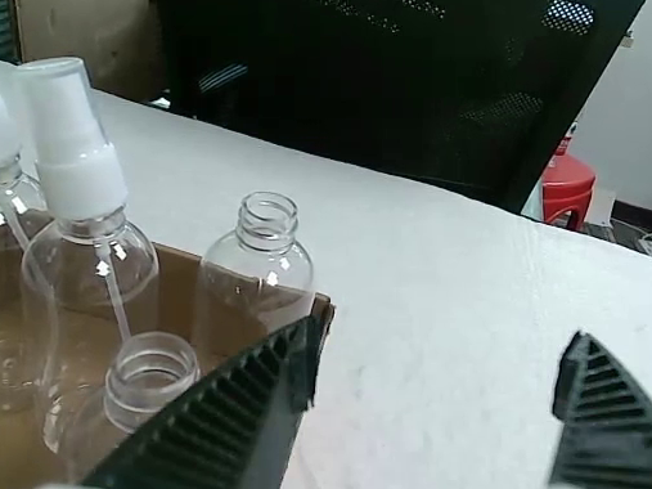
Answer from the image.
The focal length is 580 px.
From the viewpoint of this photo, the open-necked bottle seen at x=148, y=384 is 13.0cm away.
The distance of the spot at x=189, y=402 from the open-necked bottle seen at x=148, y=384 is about 3.6cm.
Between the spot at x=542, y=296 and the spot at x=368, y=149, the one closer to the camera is the spot at x=542, y=296.
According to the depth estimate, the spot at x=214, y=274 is 19.8cm from the camera.
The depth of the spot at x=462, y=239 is 41.0cm.
